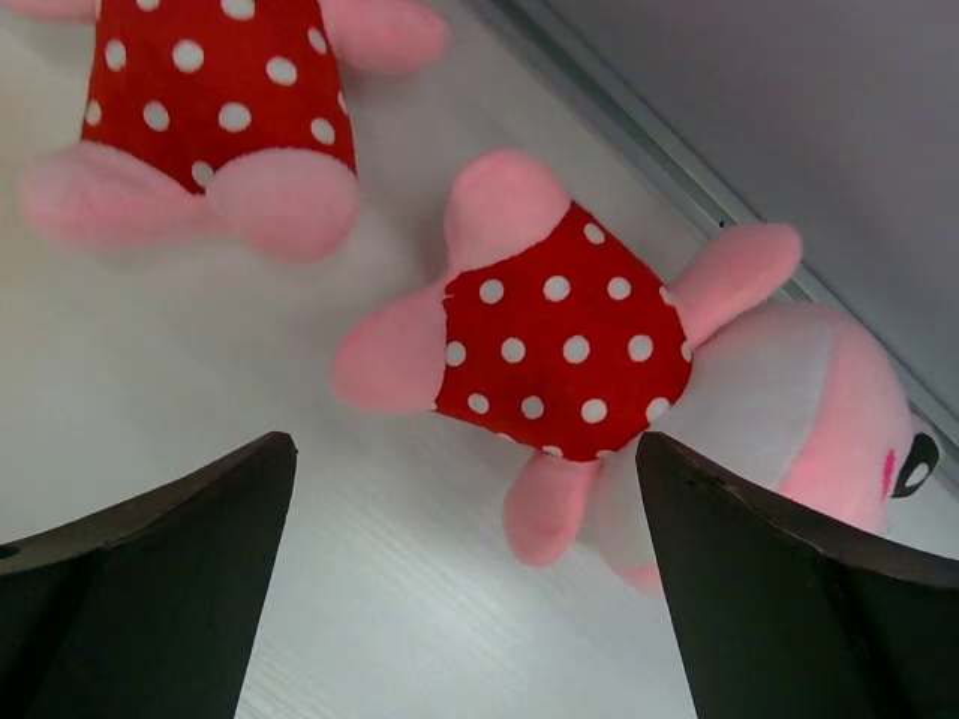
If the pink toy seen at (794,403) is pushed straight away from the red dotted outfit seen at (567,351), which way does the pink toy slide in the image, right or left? right
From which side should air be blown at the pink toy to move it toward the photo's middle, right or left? right
